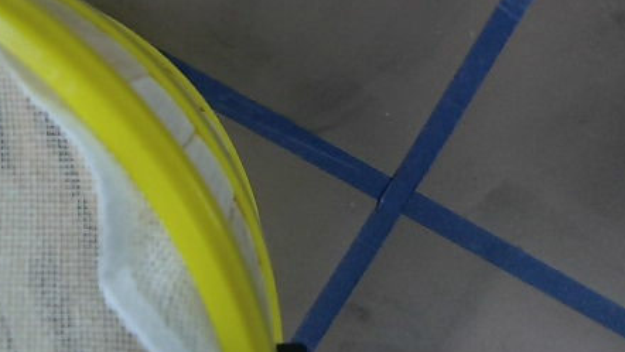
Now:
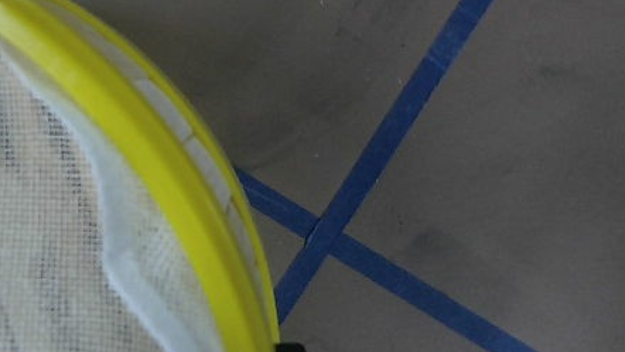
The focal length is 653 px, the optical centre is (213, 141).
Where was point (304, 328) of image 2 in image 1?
[378, 289]
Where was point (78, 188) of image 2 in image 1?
moved
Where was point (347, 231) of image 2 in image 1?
[420, 190]
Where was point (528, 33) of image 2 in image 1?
out of view
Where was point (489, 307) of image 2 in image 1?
[565, 259]
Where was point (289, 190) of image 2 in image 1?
[360, 150]
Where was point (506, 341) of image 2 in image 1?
[582, 292]
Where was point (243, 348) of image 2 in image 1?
moved
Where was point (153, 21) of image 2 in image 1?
out of view
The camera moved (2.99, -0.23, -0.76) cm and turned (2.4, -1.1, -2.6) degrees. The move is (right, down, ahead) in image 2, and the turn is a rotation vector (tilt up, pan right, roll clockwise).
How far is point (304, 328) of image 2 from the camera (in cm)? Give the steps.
Same point in image 1: (378, 289)
Lens distortion: small
Corrected for the turn = (378, 289) rotated by (-2.4, 1.1, 2.6) degrees = (386, 327)
Disparity in x = 386 - 304 = 82 px
Pixels from centre = 386 - 213 = 173 px
Depth = (focal length · move right - pixels from centre · move ahead) / disparity = (653 · 2.99 - 173 · (-0.76)) / 82 = (1952.47 - (-131.48)) / 82 = 2083.95 / 82 = 25.4 cm
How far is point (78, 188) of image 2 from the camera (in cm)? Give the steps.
Same point in image 1: it moved, so can't triangulate
Depth ≈ 18.0 cm
